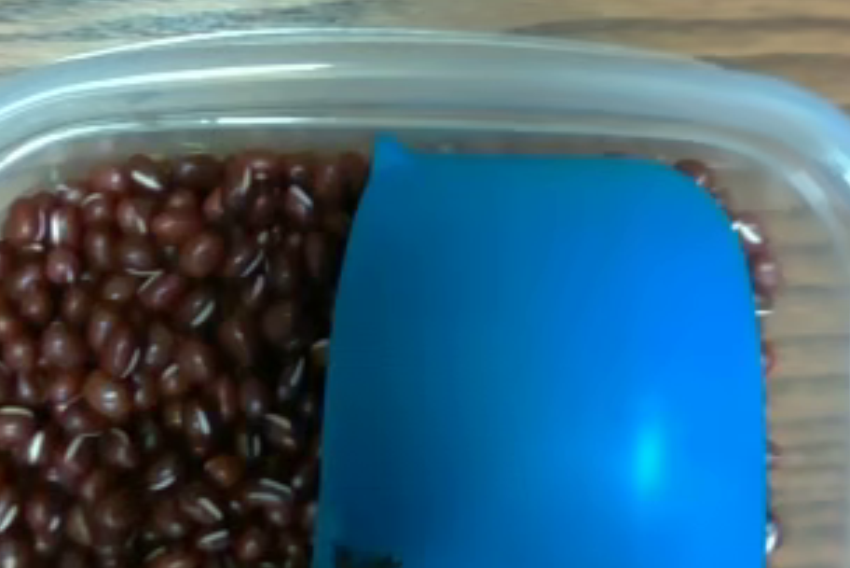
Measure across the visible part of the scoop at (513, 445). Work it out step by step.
Actual size ≈ 4.9 cm
Endpoints: (322, 432), (763, 464)
Size in pixels = √((763 − 322)² + (464 − 432)²) = 442 px
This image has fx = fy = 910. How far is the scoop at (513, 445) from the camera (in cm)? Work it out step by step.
Distance = focal length × actual size / size in pixels = 910 × 4.9 / 442 = 10.1 cm
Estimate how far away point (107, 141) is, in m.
0.12
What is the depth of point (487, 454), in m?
0.10
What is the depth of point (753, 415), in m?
0.10
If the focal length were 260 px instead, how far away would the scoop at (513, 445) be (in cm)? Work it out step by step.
Distance = focal length × actual size / size in pixels = 260 × 4.9 / 442 = 2.9 cm
